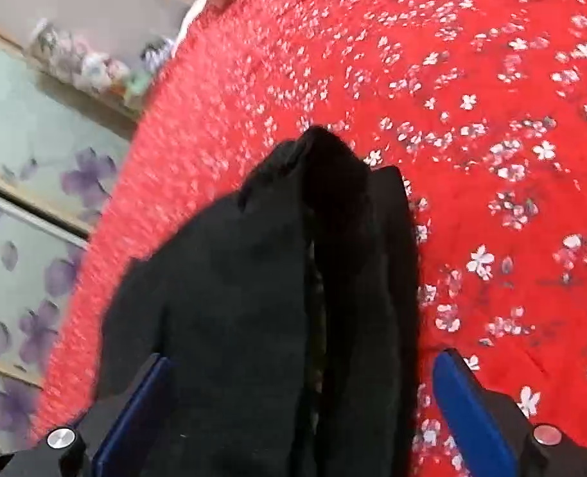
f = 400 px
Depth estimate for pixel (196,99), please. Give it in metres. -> Its depth is about 0.681 metres.
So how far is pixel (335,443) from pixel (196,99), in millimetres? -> About 676 millimetres, straight-line.
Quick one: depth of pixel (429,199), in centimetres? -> Pixel (429,199) sits about 16.8 centimetres away.
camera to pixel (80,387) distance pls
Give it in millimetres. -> About 501 millimetres.
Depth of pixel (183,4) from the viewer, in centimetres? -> Approximately 167.1 centimetres.
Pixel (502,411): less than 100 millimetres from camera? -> yep
